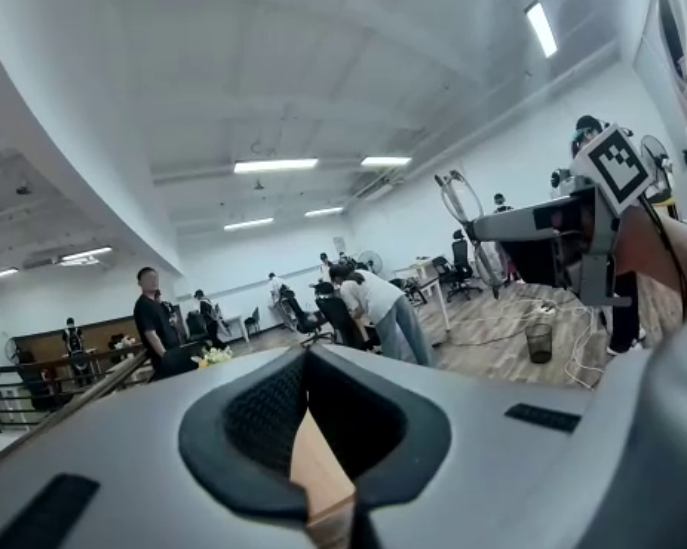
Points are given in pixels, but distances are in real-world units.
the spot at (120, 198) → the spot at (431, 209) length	5.98 m
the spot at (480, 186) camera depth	4.44 m
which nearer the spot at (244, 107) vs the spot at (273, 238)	The spot at (244, 107)
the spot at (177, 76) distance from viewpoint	1.43 m
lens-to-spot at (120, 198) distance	1.30 m
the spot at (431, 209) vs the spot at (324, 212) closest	The spot at (431, 209)
